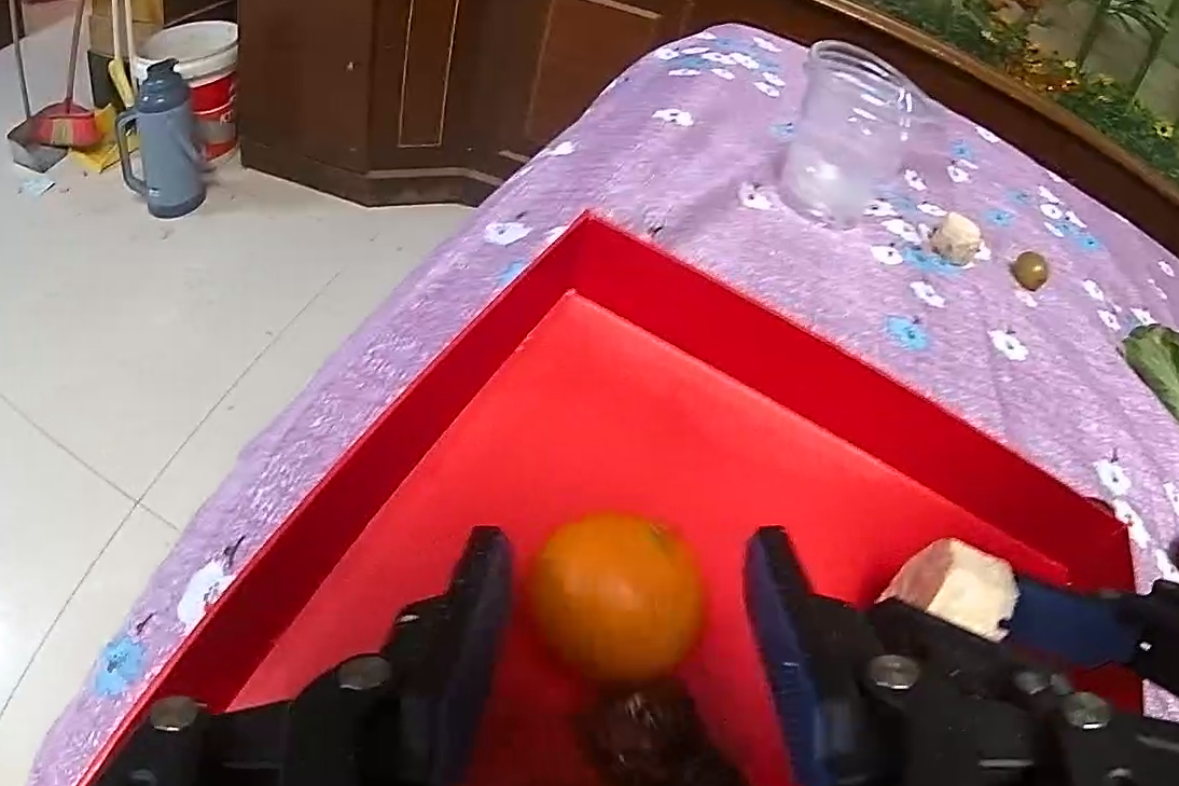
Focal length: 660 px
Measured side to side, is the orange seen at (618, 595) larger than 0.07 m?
no

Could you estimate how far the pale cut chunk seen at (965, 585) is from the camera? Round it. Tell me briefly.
That's 0.14 m.

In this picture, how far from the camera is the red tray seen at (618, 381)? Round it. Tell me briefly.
Depth: 0.21 m.

